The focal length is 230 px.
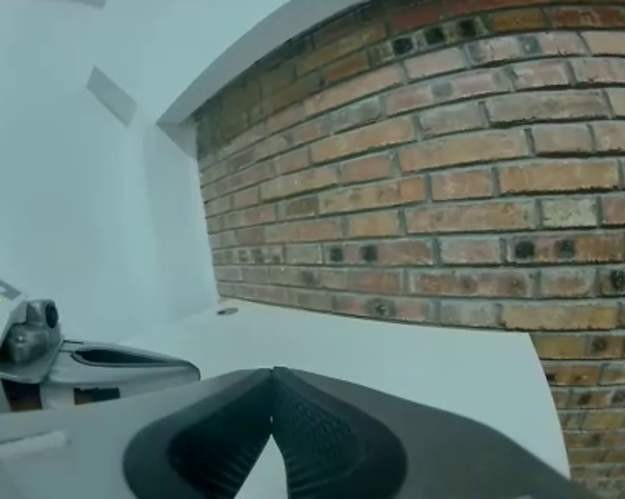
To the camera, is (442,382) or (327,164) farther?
(327,164)

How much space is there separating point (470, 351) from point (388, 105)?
1.545 ft

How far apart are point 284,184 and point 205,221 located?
0.390 meters

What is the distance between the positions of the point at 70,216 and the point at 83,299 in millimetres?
285

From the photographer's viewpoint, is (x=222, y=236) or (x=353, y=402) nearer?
(x=353, y=402)

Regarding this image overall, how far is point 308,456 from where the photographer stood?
0.237 feet

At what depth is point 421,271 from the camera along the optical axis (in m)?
0.445

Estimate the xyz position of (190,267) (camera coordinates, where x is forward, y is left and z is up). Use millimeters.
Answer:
(744, 428, -60)

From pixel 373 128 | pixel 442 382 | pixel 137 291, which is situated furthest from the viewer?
pixel 137 291

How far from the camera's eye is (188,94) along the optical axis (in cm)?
56.3

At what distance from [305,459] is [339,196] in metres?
0.489

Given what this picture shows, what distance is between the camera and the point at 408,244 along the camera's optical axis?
0.452 metres

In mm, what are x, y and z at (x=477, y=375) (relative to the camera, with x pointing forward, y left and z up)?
(281, -244, -174)

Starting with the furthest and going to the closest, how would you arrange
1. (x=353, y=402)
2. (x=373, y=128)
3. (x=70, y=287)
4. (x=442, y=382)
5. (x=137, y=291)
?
(x=137, y=291), (x=70, y=287), (x=373, y=128), (x=442, y=382), (x=353, y=402)

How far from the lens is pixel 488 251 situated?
0.377 m

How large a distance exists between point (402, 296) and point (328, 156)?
342mm

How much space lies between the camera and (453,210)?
40.1 centimetres

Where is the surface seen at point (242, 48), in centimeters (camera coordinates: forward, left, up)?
(44.5, 14.9, 48.5)

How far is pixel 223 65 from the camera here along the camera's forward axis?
0.487 m

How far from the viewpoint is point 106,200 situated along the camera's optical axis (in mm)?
619

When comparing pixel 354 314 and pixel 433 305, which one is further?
pixel 354 314

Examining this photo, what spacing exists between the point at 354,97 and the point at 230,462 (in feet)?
1.899

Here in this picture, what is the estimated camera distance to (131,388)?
0.099 metres
